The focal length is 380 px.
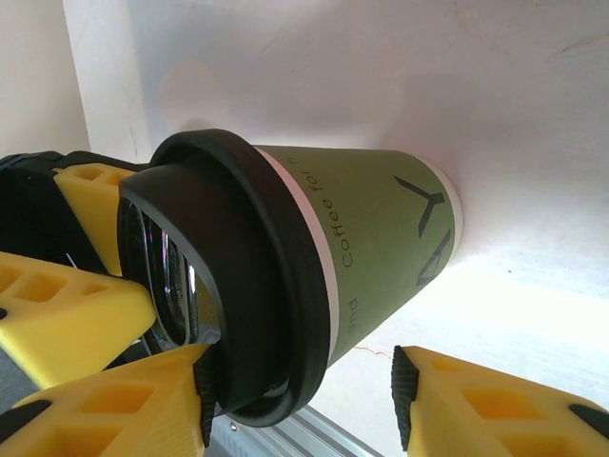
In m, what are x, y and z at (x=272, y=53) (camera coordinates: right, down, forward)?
(-0.019, -0.108, 0.230)

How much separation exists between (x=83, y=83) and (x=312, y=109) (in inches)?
19.03

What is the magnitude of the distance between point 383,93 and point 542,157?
0.076 meters

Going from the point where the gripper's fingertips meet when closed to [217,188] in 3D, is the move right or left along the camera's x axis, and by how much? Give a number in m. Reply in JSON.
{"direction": "left", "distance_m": 0.021}

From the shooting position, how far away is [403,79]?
0.169 metres

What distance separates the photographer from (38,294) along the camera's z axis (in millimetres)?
110

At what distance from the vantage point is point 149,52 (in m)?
0.356

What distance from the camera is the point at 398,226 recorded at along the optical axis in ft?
0.374

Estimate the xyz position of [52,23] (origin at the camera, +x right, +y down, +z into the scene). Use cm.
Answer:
(-40.6, -33.3, 60.2)

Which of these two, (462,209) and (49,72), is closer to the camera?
(462,209)

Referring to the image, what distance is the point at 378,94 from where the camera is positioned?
0.181 meters

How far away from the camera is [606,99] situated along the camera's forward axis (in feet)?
0.390

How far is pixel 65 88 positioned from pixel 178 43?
0.435m

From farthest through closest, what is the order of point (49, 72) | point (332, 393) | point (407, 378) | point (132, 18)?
point (49, 72) → point (132, 18) → point (332, 393) → point (407, 378)

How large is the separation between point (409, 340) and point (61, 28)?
726mm

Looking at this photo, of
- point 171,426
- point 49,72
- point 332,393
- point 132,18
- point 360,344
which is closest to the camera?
point 171,426

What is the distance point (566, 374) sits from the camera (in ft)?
0.474

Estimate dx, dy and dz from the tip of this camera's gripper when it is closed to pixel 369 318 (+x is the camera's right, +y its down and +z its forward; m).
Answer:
(0.017, -0.009, 0.010)

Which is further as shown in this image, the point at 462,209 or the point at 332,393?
the point at 332,393

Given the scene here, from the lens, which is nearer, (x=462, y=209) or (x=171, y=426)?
(x=171, y=426)

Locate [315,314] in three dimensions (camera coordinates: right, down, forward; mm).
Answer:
(3, 19, 82)

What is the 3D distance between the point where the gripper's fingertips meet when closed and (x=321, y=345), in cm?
1.3

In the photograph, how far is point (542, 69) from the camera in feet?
0.426

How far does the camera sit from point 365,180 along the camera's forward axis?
113 mm

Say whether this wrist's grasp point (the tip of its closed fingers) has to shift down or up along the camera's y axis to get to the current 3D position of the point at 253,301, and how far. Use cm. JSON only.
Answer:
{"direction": "up", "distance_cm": 1.8}

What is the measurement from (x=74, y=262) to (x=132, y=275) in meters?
0.078

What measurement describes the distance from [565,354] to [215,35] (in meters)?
0.282
